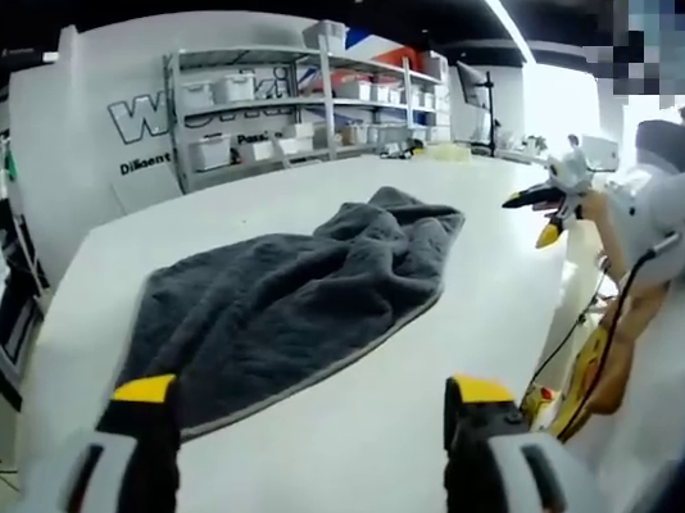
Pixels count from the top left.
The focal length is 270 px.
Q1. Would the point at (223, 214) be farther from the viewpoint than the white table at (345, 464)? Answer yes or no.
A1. yes

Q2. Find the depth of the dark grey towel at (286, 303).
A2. 292 millimeters

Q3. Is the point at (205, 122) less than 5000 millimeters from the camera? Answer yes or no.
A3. yes

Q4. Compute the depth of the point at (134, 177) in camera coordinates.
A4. 1193 millimeters

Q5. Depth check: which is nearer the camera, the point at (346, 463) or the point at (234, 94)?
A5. the point at (346, 463)

